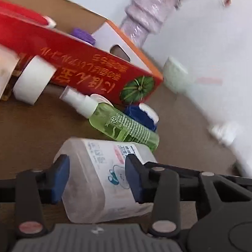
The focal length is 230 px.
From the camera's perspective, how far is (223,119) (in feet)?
2.336

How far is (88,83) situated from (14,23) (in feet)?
0.419

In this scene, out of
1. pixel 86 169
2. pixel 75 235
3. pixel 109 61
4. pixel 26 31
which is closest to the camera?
pixel 75 235

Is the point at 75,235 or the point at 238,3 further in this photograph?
the point at 238,3

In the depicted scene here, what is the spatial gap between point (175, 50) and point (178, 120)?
449 mm

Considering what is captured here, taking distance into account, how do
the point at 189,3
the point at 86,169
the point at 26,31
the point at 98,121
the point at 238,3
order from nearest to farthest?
the point at 86,169, the point at 26,31, the point at 98,121, the point at 238,3, the point at 189,3

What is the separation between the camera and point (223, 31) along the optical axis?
0.711m

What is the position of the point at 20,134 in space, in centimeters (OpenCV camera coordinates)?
(-9.0, 0.9, 18.2)

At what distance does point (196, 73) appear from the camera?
30.79 inches

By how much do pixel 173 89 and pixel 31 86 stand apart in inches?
21.23

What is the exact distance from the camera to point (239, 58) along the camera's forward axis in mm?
676

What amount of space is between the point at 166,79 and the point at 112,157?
21.87 inches

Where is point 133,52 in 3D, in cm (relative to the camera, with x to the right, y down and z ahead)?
(1.5, -13.4, 40.7)

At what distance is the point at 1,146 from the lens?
0.523ft

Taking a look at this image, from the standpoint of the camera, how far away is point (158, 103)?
49.4 centimetres

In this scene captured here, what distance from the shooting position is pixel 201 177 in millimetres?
102

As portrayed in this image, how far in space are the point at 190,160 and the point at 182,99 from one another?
337mm

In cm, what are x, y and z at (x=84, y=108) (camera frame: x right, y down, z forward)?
(-4.5, -1.9, 24.6)

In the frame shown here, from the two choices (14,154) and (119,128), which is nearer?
(14,154)

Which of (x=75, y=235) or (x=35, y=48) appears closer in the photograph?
(x=75, y=235)

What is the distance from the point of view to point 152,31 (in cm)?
68.2

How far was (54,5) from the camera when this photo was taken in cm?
38.4

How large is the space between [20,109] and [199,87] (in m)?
0.685
